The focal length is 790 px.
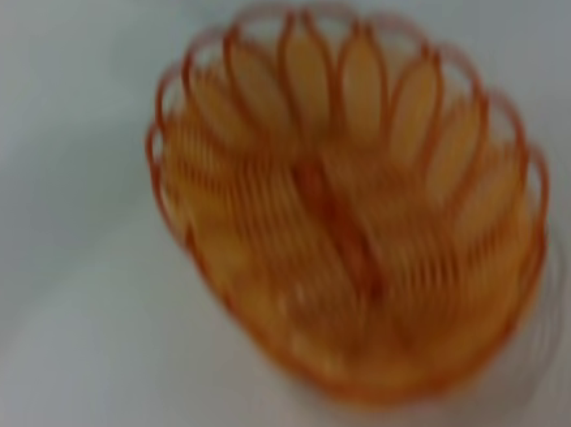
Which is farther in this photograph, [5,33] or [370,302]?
[5,33]

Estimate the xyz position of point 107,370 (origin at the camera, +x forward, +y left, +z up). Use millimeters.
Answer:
(320, 73, -64)

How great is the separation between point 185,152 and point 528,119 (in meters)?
0.17

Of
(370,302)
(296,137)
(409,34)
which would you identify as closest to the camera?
(370,302)

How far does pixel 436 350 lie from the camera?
284mm

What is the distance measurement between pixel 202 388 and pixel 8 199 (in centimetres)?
14.5

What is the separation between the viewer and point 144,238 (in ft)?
1.19

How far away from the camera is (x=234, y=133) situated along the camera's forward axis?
347mm

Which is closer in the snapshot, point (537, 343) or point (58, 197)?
point (537, 343)

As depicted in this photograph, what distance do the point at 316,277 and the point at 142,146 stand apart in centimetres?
13.4

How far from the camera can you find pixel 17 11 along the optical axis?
46.7cm

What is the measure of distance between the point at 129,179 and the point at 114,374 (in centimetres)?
10.5

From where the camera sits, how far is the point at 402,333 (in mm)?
291

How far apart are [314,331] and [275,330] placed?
0.048 feet

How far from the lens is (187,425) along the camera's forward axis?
0.992ft

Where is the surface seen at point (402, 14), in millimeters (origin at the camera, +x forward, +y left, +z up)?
(439, -64, 109)

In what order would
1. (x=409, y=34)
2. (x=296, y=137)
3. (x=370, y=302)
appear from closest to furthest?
(x=370, y=302) → (x=296, y=137) → (x=409, y=34)

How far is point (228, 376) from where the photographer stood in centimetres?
31.4

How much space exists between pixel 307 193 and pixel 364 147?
0.03m

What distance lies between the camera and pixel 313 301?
303 millimetres

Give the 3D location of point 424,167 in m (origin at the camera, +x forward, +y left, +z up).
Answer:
(0.332, -0.058, 0.019)

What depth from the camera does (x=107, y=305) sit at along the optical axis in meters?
0.34
